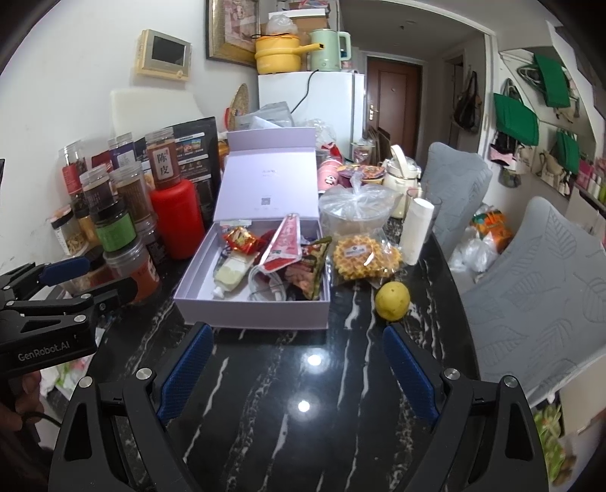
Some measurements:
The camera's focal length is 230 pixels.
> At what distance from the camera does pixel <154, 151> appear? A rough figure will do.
approximately 34 cm
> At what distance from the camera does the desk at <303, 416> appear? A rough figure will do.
approximately 22 cm
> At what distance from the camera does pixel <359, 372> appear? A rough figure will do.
approximately 27 cm
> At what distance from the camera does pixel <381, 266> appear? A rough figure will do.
approximately 38 cm
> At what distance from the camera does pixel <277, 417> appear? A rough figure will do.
approximately 22 cm
